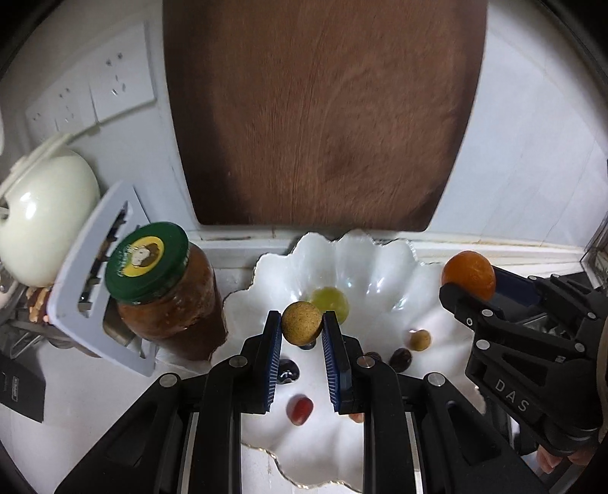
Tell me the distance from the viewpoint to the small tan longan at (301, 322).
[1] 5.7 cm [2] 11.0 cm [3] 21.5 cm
[2]

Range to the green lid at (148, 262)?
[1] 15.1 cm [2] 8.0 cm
[1]

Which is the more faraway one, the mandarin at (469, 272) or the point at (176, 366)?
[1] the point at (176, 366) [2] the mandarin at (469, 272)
[1]

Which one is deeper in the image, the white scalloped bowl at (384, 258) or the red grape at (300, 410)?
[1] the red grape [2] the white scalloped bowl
[2]

